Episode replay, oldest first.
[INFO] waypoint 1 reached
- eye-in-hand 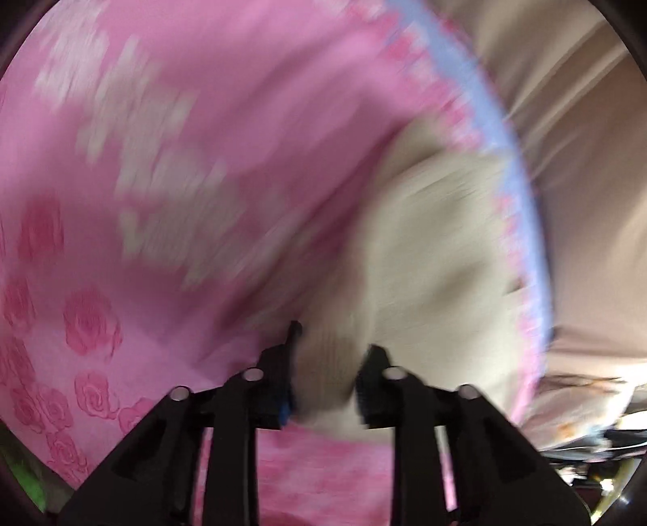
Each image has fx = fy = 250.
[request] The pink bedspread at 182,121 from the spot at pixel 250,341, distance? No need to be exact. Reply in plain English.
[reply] Straight-line distance, the pink bedspread at 182,121 to the spot at pixel 250,341: 11 cm.
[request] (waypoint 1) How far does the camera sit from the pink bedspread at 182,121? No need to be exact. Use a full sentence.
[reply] The pink bedspread at 182,121 lies at roughly 9 cm from the camera.
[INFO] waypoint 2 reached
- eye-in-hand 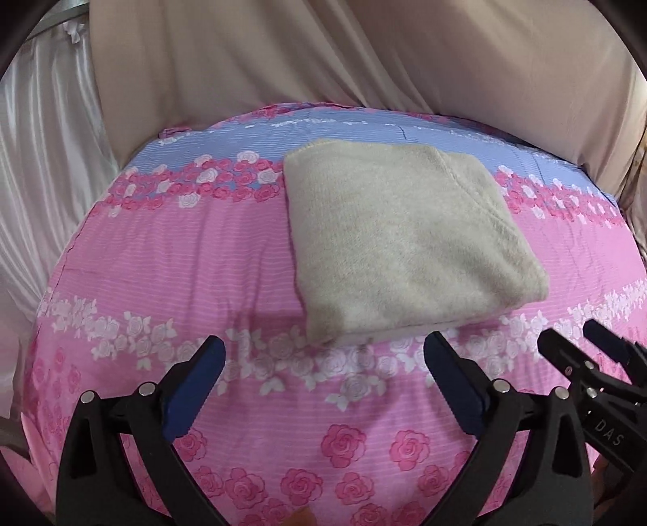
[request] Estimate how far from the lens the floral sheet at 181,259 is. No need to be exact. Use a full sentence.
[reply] The z-distance from the camera to the floral sheet at 181,259 is 25 cm.
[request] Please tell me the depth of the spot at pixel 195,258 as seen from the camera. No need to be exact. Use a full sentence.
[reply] The scene depth at the spot at pixel 195,258 is 25 cm.
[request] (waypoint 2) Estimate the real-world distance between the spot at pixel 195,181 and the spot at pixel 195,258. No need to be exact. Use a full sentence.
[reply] In the real scene, the spot at pixel 195,181 and the spot at pixel 195,258 are separated by 15 cm, point to point.
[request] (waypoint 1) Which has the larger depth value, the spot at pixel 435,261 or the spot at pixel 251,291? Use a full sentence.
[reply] From the camera's viewpoint, the farther of the spot at pixel 435,261 and the spot at pixel 251,291 is the spot at pixel 435,261.
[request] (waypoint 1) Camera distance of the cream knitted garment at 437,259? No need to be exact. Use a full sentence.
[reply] The distance between the lens and the cream knitted garment at 437,259 is 16 cm.
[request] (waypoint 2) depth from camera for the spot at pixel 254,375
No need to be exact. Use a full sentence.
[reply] The distance between the lens and the spot at pixel 254,375 is 19 cm.
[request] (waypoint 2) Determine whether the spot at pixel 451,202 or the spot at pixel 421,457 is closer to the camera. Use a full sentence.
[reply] Measured from the camera, the closer of the spot at pixel 451,202 and the spot at pixel 421,457 is the spot at pixel 421,457.
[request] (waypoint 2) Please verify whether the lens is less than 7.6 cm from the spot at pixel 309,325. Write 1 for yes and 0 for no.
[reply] 0
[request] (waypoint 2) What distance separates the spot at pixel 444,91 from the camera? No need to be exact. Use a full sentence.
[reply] In camera coordinates, the spot at pixel 444,91 has a depth of 41 cm.
